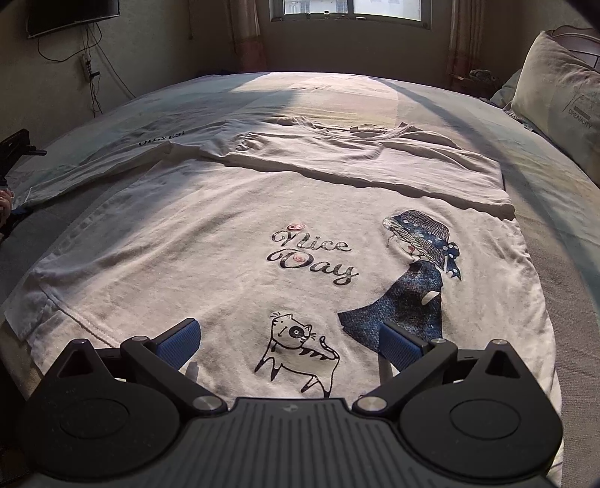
Is it the case that point [312, 393] is closer to the camera than point [477, 146]?
yes
Camera distance of point [436, 108]?
61.8 centimetres
So how far is point [92, 301] from point [246, 36]?
266.6 centimetres
